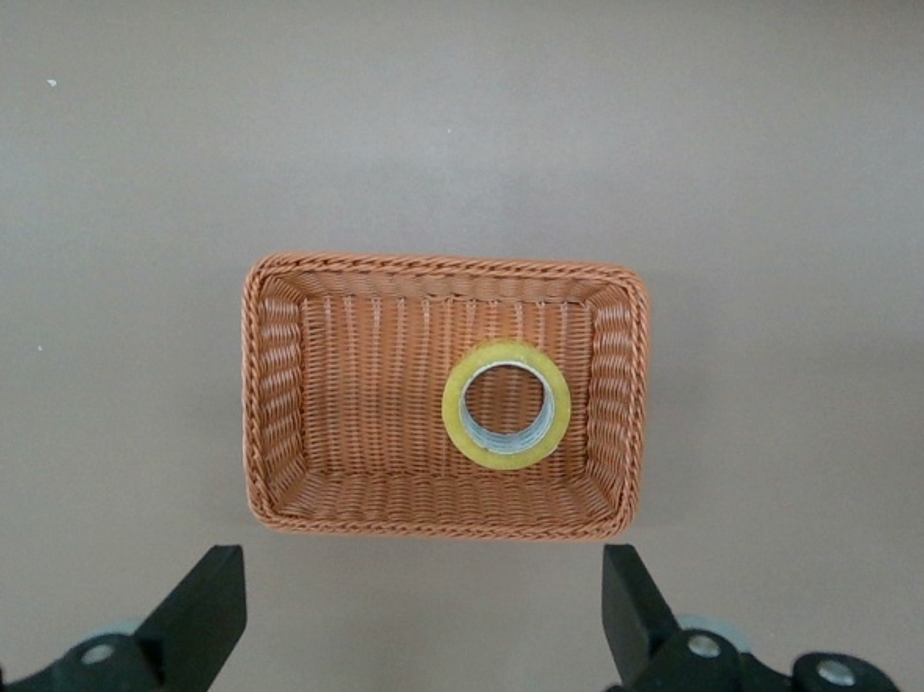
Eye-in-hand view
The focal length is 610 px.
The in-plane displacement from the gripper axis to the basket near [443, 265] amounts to 0.007 m left and 0.085 m up.
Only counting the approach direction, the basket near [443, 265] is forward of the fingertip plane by 0.352 m.
